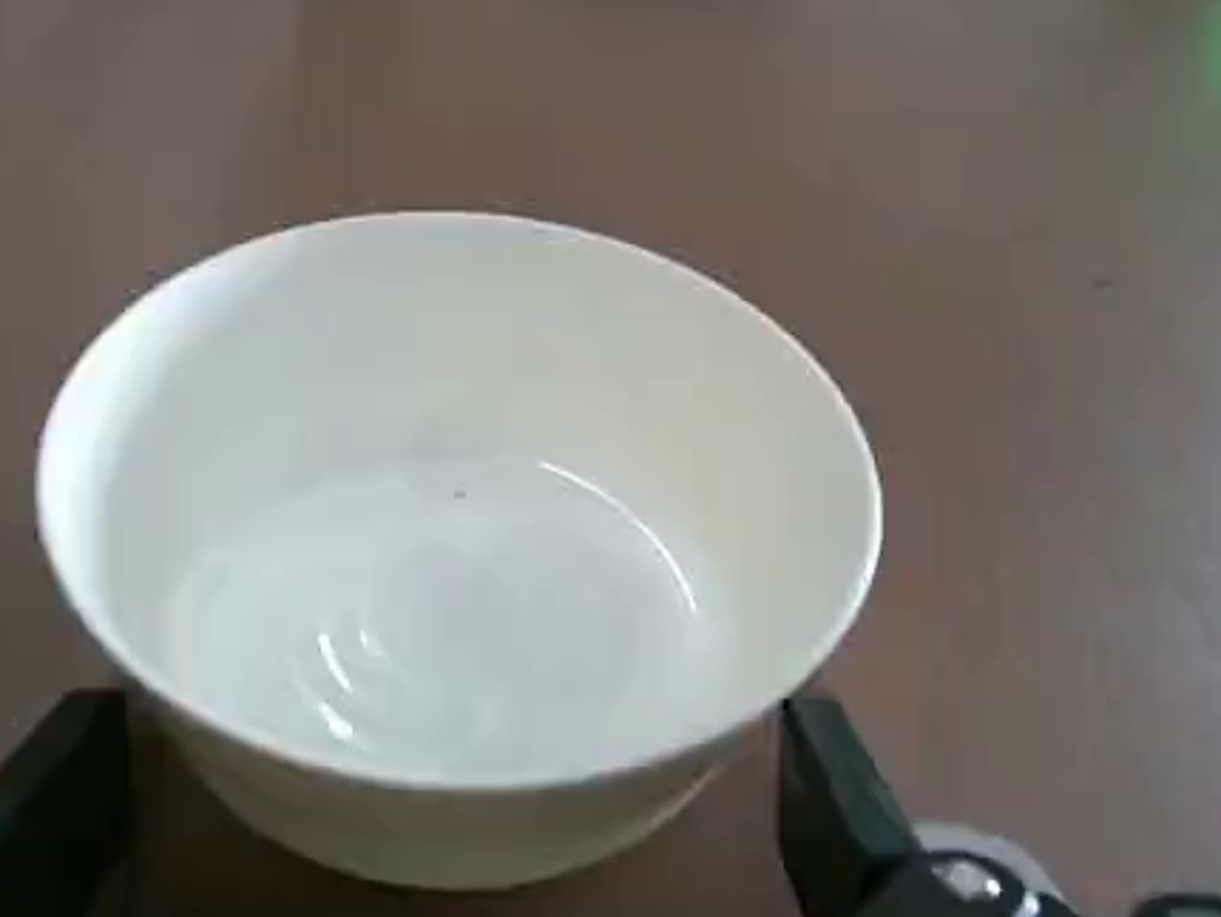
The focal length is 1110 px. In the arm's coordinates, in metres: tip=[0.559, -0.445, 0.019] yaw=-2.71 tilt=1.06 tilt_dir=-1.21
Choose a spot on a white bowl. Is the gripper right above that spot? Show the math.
White bowl: at (464, 518)
Spot straight below the gripper: (451, 756)
Gap right in the image ≈ 0.000 m
Gap up in the image ≈ 0.043 m
Image right, in the arm's axes = (cos(yaw), sin(yaw)) = (cos(-2.71), sin(-2.71)) = (-0.908, -0.418)
Image up, in the arm's axes = (-sin(yaw), cos(yaw)) = (0.418, -0.908)
Move = gap right × image right + gap up × image up = 0.000 × (-0.908, -0.418) + 0.043 × (0.418, -0.908) = (0.018, -0.039) m
Target = tip + move = (0.559, -0.445) + (0.018, -0.039) = (0.577, -0.484) m
Length of the move = √(0.018² + (-0.039)²) = 0.043 m
Lined up (within 0.02 m)? 0.043 ≥ 0.02, so no
